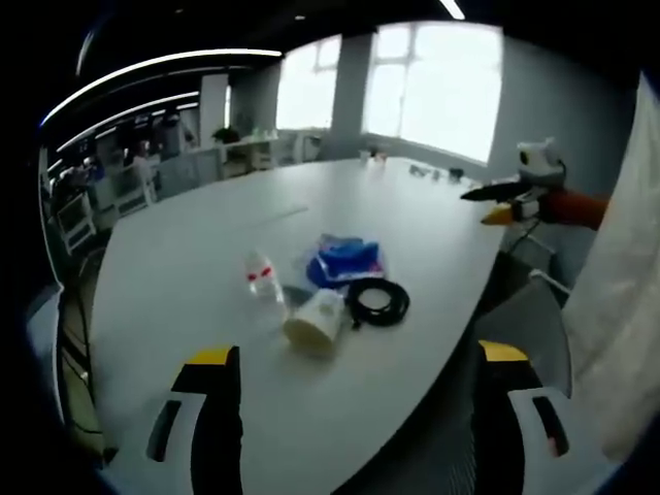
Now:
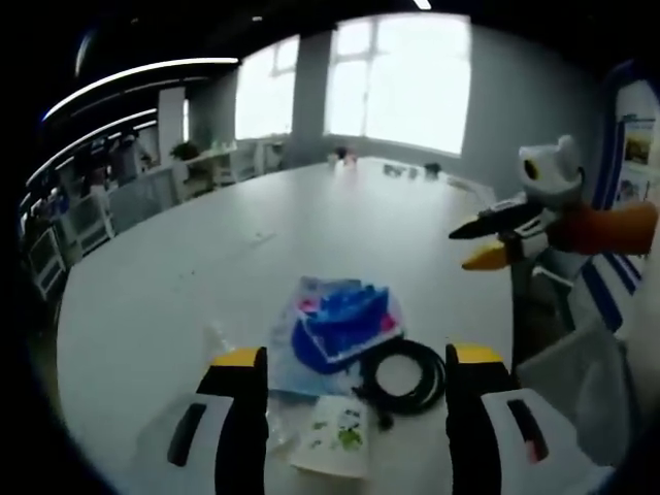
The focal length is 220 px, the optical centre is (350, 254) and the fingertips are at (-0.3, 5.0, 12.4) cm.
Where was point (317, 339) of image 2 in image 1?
[324, 266]
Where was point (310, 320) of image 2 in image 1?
[322, 252]
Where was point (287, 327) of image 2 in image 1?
[305, 260]
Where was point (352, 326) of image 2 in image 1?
[349, 262]
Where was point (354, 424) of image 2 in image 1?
[331, 304]
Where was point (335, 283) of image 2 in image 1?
[345, 239]
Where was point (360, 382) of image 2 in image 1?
[346, 295]
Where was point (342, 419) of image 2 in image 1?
[325, 298]
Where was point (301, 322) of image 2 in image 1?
[316, 257]
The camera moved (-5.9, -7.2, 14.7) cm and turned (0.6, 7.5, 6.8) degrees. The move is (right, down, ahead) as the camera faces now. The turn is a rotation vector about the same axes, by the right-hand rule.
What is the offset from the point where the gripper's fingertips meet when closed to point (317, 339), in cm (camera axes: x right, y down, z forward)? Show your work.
Same point in image 1: (324, 266)
Lens distortion: too large to triangulate
Estimated depth ~ 25.7 cm
Right of the camera ~ -4.1 cm
Down from the camera ~ 10.7 cm
From the fingertips = (right, down, depth) - fingertips = (-4.1, 10.7, 25.7) - (-0.3, 5.0, 12.4) = (-3.8, 5.7, 13.3) cm
Is that point where the fingertips would close? no
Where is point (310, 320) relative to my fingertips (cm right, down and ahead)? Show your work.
Same point in image 1: (322, 252)
Lens distortion: small
Corrected for the turn = (322, 252) rotated by (-0.6, -7.5, -6.8) degrees = (292, 259)
Shift in y = 259 - 320 = -61 px
Pixels from centre = 259 - 254 = 5 px
Depth = (focal length * move down - pixels from centre * move ahead) / shift = (220 * (-7.2) - 5 * 14.7) / (-61) = (-1584 - 73.5) / (-61) = -1657.5 / (-61) = 27.2 cm
Right of the camera ~ -5.1 cm
Down from the camera ~ 8.6 cm
From the fingertips = (right, down, depth) - fingertips = (-5.1, 8.6, 27.2) - (-0.3, 5.0, 12.4) = (-4.8, 3.6, 14.8) cm
Is that point where the fingertips would close? no
